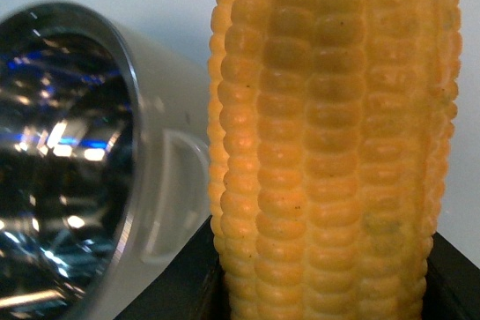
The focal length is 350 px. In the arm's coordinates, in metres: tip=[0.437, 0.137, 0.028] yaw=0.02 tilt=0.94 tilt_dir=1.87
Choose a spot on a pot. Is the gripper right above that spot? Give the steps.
Pot: pixel (79, 170)
Spot straight below the gripper: (309, 199)
Offset right in the picture ≈ -0.261 m
Offset up in the picture ≈ 0.054 m
Picture right, in the arm's axes = (cos(yaw), sin(yaw)) = (cos(0.02), sin(0.02)) = (1.000, 0.020)
Picture up, in the arm's axes = (-sin(yaw), cos(yaw)) = (-0.020, 1.000)
Move = offset right * picture right + offset up * picture up = -0.261 * (1.000, 0.020) + 0.054 * (-0.020, 1.000) = (-0.262, 0.049) m
Target = tip + move = (0.437, 0.137) + (-0.262, 0.049) = (0.175, 0.186) m
Distance to move = sqrt((-0.262)^2 + 0.049^2) = 0.267 m
Lined up (within 0.02 m)? 0.267 >= 0.02, so no
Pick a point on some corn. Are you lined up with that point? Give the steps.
Corn: pixel (335, 133)
Spot straight below the gripper: (309, 199)
Offset right in the picture ≈ 0.016 m
Offset up in the picture ≈ 0.005 m
Picture right, in the arm's axes = (cos(yaw), sin(yaw)) = (cos(0.02), sin(0.02)) = (1.000, 0.020)
Picture up, in the arm's axes = (-sin(yaw), cos(yaw)) = (-0.020, 1.000)
Move = offset right * picture right + offset up * picture up = 0.016 * (1.000, 0.020) + 0.005 * (-0.020, 1.000) = (0.016, 0.005) m
Target = tip + move = (0.437, 0.137) + (0.016, 0.005) = (0.453, 0.142) m
Distance to move = sqrt(0.016^2 + 0.005^2) = 0.017 m
Lined up (within 0.02 m)? 0.017 < 0.02, so yes
